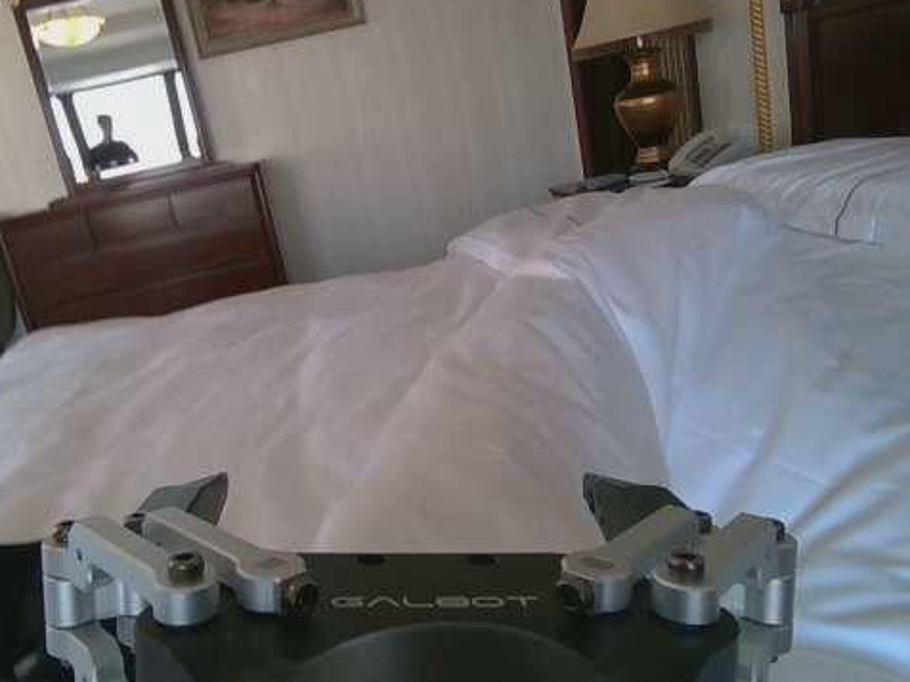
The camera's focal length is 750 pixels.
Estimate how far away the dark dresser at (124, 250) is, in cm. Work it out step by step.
Actual size ≈ 111.9 cm
Edge pixels: (12, 279), (269, 215)
Size in the image = √((269 - 12)² + (279 - 215)²) = 265 px
Distance from the camera = focal length · actual size / size in the image = 750 · 111.9 / 265 = 316.7 cm
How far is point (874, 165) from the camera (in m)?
1.404
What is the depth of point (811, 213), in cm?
143.1
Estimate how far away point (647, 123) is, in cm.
240.4
